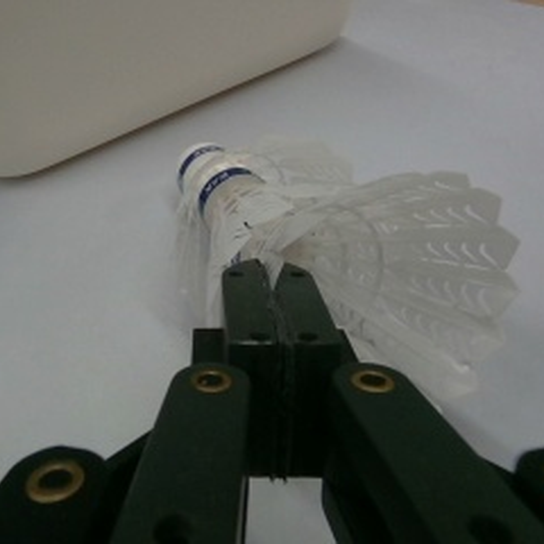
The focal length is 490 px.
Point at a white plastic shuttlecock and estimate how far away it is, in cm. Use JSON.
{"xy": [400, 243], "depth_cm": 13.9}
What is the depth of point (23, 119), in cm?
20.9
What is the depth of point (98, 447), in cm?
13.5
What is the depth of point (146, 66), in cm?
22.7
